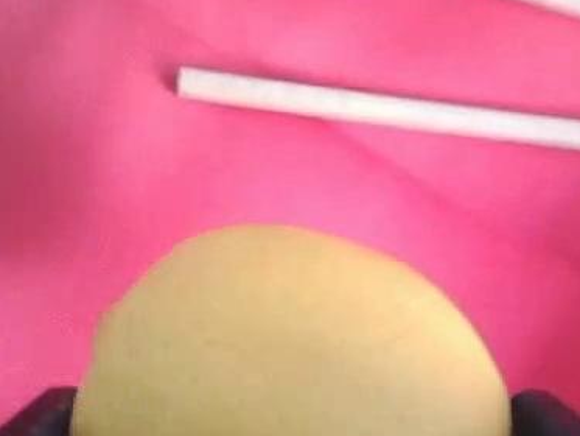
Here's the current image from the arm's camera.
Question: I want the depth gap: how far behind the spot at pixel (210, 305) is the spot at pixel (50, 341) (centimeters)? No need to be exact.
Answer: 8 cm

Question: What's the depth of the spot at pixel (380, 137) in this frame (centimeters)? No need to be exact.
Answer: 20 cm

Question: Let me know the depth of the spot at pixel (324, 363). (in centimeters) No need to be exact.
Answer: 10 cm

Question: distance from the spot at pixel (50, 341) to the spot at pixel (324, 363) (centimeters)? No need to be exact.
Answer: 11 cm

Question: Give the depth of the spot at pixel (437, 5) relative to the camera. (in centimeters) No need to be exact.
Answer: 20 cm

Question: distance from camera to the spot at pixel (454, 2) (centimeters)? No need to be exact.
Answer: 20 cm

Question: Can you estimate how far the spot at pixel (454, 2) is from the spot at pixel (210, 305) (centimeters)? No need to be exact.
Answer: 14 cm

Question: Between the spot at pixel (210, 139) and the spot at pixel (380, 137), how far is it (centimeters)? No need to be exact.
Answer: 4 cm

